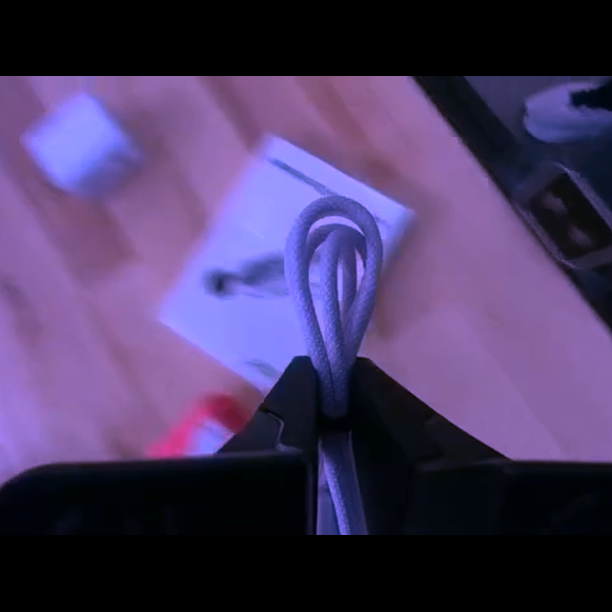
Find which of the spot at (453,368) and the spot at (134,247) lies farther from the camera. spot at (134,247)
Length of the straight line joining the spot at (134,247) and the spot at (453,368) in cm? 19.2
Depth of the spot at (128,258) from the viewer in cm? 24.5
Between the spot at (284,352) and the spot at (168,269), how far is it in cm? 8.9
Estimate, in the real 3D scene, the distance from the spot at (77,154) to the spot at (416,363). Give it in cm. 21.3
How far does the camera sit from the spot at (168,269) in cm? 24.1
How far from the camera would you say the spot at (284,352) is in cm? 20.7
